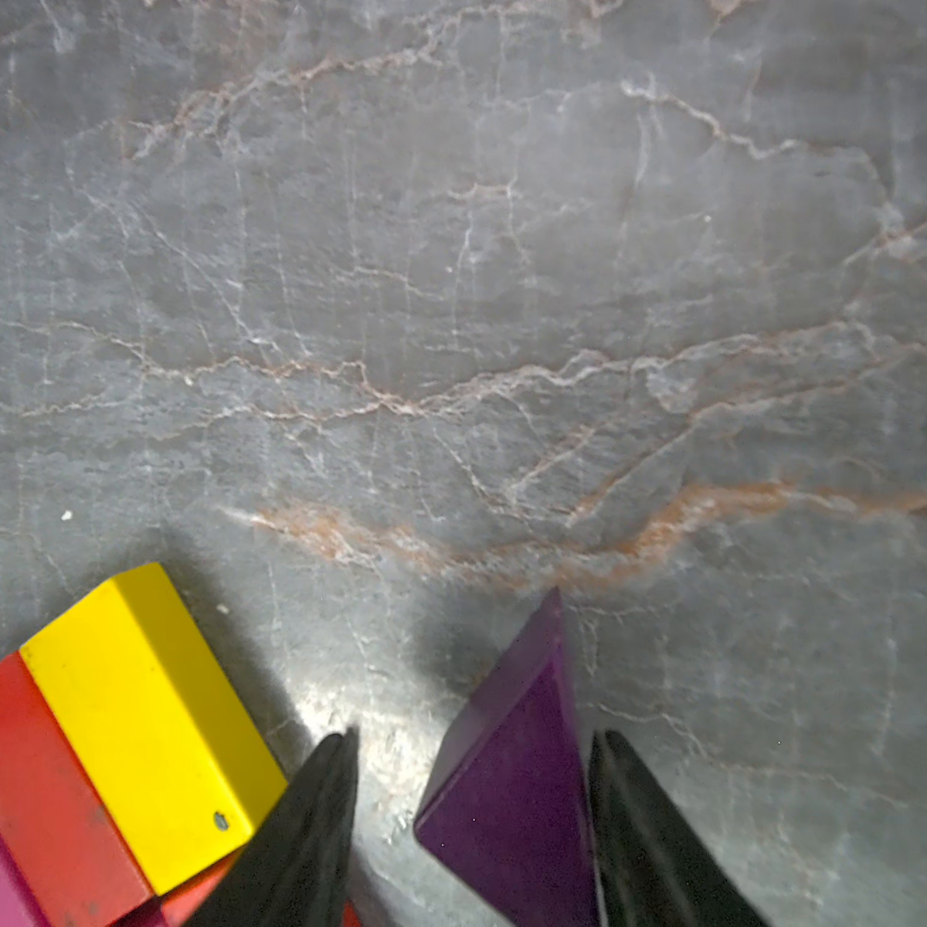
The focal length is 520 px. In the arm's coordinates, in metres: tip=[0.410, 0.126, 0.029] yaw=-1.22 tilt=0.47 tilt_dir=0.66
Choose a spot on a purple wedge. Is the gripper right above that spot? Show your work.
Purple wedge: pixel (517, 802)
Spot straight below the gripper: (475, 758)
Offset right in the picture ≈ 0.009 m
Offset up in the picture ≈ 0.000 m
Picture right, in the arm's axes = (cos(yaw), sin(yaw)) = (cos(-1.22), sin(-1.22)) = (0.344, -0.939)
Picture up, in the arm's axes = (-sin(yaw), cos(yaw)) = (0.939, 0.344)
Move = offset right · picture right + offset up · picture up = 0.009 · (0.344, -0.939) + 0.000 · (0.939, 0.344) = (0.003, -0.008) m
Target = tip + move = (0.410, 0.126) + (0.003, -0.008) = (0.413, 0.118) m
Distance to move = √(0.003² + (-0.008)²) = 0.009 m
Lined up (within 0.02 m)? 0.009 < 0.02, so yes
